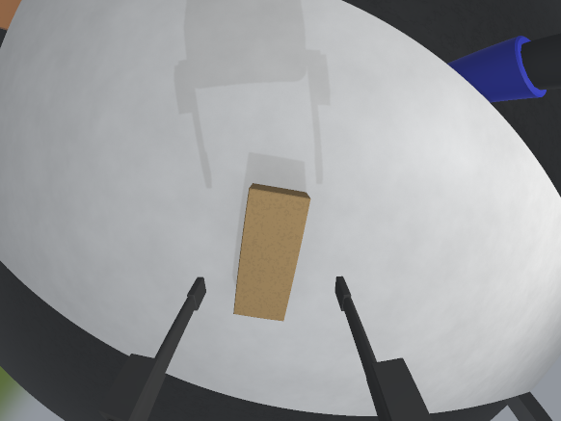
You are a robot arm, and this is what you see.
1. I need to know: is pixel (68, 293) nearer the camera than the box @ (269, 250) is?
No
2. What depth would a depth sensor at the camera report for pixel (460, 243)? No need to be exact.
Approximately 23 centimeters
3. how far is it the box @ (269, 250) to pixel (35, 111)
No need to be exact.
Approximately 36 centimeters
